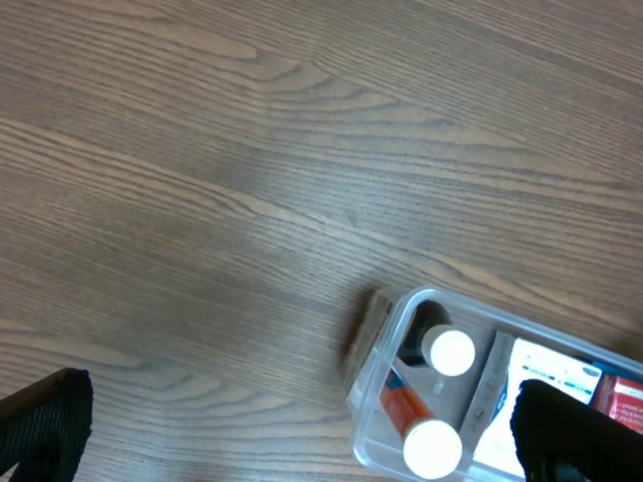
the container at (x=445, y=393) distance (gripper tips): 35.0cm
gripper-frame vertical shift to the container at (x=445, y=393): down 23.1cm
